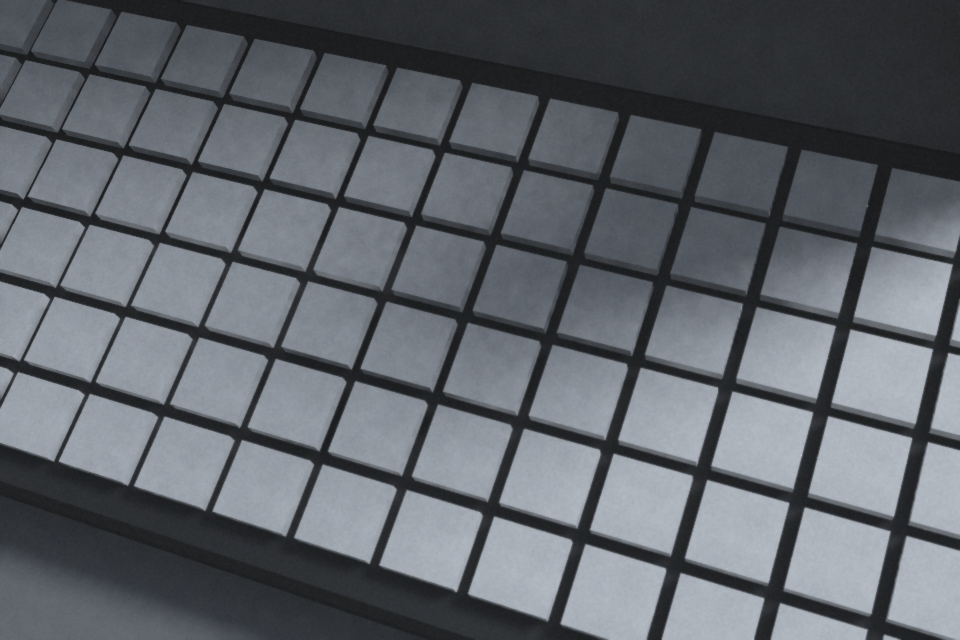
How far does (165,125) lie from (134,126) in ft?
0.034

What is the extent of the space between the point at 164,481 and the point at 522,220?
95 millimetres

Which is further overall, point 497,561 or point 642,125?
point 642,125

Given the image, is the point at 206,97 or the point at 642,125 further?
the point at 206,97

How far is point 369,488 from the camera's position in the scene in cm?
25.7

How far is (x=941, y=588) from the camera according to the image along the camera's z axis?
0.230 metres

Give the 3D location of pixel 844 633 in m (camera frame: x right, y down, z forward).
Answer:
(0.067, 0.057, 0.230)

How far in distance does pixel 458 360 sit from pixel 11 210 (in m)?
0.118

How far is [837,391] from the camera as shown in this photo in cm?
24.8

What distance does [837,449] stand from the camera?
0.243 metres

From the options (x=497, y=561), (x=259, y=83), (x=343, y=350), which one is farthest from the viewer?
(x=259, y=83)

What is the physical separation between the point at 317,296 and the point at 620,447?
0.074 m

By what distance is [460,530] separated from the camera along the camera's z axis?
25.0cm

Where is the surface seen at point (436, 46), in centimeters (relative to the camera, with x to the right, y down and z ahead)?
(-1.1, -6.9, 31.7)

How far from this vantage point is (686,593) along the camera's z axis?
0.238m

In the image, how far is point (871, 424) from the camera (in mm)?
247

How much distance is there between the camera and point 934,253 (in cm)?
25.8

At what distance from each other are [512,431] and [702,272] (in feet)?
0.170

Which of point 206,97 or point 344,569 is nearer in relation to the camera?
point 344,569

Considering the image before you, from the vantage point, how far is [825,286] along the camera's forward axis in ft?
0.842

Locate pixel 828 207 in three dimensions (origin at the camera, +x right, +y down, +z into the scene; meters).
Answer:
(0.073, -0.024, 0.263)

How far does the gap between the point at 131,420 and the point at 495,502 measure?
0.268 ft

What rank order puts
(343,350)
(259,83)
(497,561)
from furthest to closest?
(259,83) > (343,350) > (497,561)
